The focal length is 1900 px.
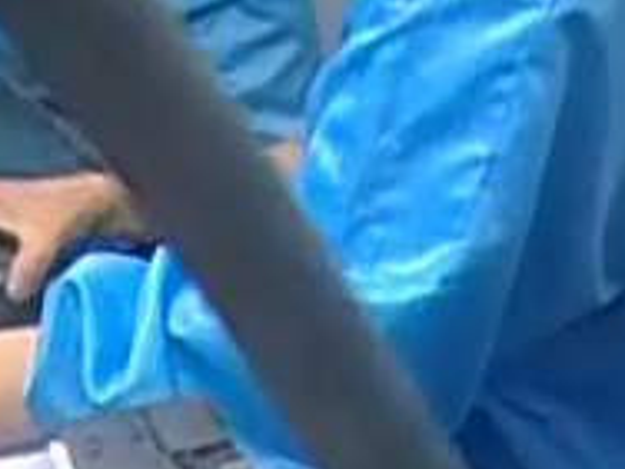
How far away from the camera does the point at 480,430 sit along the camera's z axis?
838 millimetres

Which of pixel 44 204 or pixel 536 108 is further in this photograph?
pixel 44 204

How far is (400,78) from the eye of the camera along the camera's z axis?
71.1 cm

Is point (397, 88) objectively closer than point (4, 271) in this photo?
Yes

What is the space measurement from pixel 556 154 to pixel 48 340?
216 millimetres

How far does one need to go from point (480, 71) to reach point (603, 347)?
0.155 m

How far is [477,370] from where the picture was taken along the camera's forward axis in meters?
0.810

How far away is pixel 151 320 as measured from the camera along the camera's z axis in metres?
0.743

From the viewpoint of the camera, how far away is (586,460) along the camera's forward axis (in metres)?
0.834

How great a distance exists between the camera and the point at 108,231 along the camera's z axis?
1.111 m

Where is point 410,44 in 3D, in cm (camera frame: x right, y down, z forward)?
(3.7, -7.2, 72.1)

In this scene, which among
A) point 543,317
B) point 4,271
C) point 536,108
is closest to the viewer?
point 536,108

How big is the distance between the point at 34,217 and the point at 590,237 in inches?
15.80

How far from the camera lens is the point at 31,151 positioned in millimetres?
1626

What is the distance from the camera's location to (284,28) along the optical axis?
1731 mm

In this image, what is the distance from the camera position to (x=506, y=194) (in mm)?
702

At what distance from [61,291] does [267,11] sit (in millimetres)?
993

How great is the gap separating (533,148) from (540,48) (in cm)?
4.0

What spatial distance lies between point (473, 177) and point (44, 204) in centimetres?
42.7

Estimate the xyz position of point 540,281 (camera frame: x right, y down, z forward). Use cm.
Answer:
(9.2, 1.9, 76.1)

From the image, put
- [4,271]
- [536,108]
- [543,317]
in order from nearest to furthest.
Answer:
[536,108], [543,317], [4,271]

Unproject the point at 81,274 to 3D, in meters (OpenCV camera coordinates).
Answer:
(-0.093, 0.016, 0.764)
